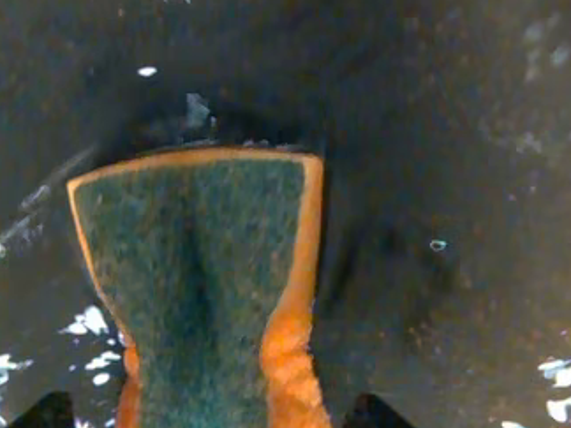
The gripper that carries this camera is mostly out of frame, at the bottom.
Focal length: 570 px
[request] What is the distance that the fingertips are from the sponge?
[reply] 36 mm
